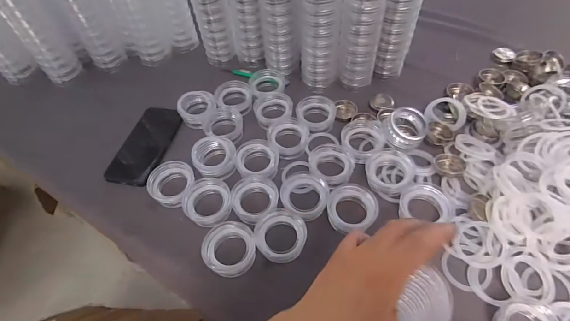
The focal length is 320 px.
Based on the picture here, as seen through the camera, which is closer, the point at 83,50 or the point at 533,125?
the point at 533,125

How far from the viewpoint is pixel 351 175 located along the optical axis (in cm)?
49.4

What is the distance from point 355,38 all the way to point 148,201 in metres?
0.432

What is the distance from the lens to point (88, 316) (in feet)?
2.594

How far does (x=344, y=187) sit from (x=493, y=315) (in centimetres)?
23.2

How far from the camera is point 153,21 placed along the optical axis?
65.8 centimetres

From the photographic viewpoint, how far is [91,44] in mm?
665

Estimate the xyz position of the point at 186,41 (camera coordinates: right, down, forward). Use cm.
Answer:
(-22.6, -27.2, 73.6)

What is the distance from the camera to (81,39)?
661mm

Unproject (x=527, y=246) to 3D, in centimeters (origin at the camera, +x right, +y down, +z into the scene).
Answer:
(31.6, 11.2, 42.0)

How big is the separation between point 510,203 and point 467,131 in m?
0.157

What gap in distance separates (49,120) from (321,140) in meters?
0.596

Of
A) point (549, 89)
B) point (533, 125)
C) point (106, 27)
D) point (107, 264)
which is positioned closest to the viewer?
point (533, 125)

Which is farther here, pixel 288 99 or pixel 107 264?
pixel 107 264

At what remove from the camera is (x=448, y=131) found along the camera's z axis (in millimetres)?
529

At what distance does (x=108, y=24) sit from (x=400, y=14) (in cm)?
56.3

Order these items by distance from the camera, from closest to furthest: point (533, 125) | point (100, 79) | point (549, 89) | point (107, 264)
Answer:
point (533, 125) → point (549, 89) → point (100, 79) → point (107, 264)

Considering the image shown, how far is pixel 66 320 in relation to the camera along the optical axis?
768 millimetres

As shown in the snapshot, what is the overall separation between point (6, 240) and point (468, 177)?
5.212 ft

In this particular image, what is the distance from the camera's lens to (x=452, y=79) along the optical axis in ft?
2.050

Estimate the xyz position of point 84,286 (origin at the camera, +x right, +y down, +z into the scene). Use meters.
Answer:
(-0.717, 0.450, 1.154)

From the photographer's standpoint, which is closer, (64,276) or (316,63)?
(316,63)

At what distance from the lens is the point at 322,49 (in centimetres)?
57.7
